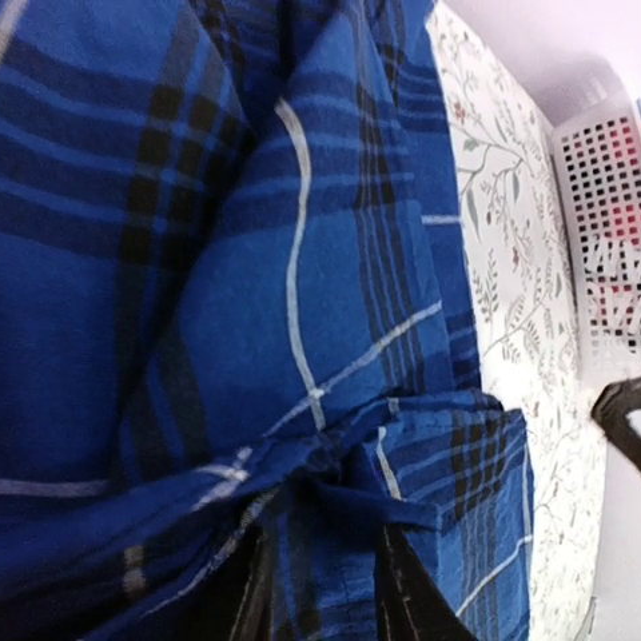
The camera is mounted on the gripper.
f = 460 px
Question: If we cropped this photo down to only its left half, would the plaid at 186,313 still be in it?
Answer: Yes.

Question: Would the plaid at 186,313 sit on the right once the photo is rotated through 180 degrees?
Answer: Yes.

